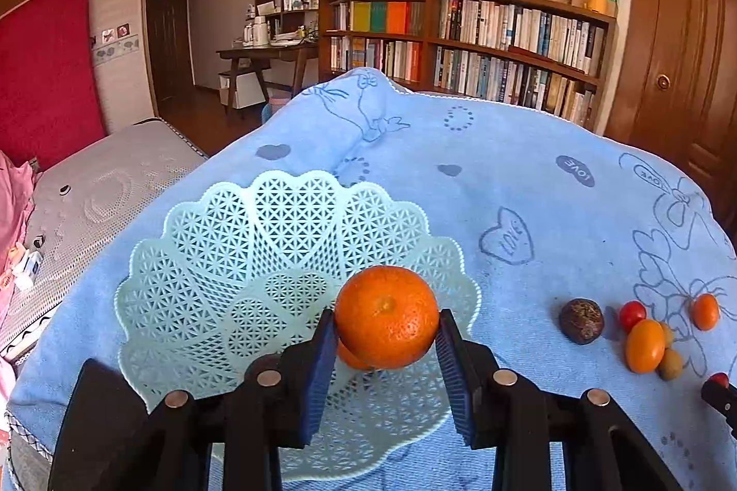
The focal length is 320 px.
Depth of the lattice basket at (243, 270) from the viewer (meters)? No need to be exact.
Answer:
0.22 meters
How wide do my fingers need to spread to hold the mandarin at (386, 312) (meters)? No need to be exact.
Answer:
0.04 meters
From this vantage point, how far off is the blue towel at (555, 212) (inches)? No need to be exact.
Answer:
13 inches
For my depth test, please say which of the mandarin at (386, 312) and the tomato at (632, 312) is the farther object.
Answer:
The tomato
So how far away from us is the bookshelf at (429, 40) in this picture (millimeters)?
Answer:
1269 millimeters
